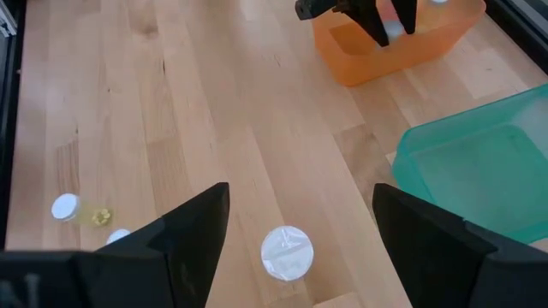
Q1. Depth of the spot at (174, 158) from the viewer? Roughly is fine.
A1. Approximately 36 centimetres

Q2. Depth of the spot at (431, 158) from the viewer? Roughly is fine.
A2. Approximately 33 centimetres

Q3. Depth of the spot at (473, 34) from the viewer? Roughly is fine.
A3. Approximately 40 centimetres

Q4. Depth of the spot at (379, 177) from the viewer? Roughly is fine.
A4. Approximately 33 centimetres

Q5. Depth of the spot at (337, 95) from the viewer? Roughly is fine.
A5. Approximately 38 centimetres

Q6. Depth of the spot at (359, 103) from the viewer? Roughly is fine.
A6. Approximately 37 centimetres

